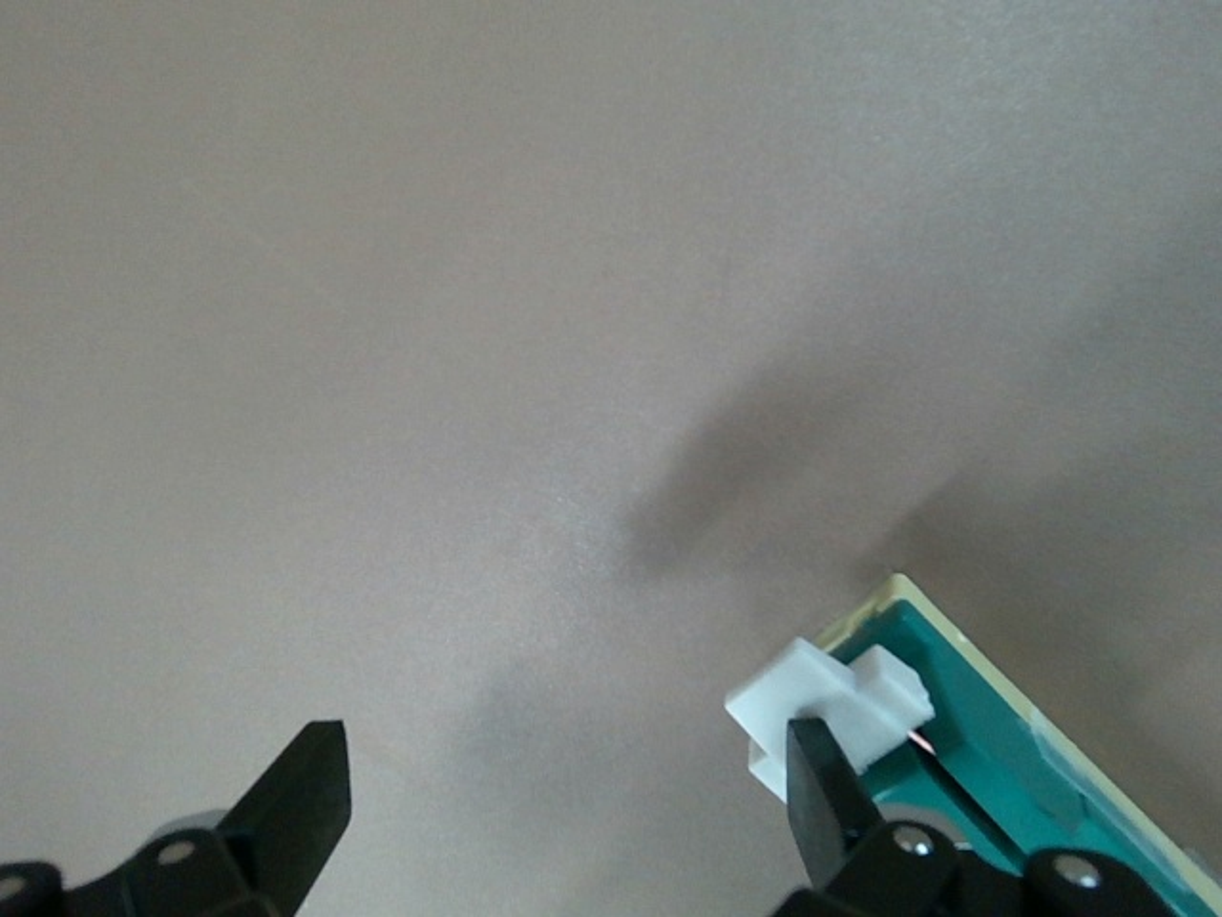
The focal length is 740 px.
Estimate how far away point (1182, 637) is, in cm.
16.2
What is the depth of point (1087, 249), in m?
0.155
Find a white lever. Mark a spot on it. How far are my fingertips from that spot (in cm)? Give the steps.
Where the fingertips would meet: at (567, 730), depth ≈ 16.4 cm
White lever: at (825, 705), depth ≈ 14.7 cm
Forward = object depth - fingertip depth = 14.7 - 16.4 = -1.7 cm
Right of the fingertips ≈ 5.3 cm
Down from the fingertips ≈ -1.1 cm
Straight-line distance = sqrt(forward^2 + right^2 + down^2) = sqrt((-1.7)^2 + 5.3^2 + (-1.1)^2) = 5.7 cm
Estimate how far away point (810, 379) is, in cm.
18.0
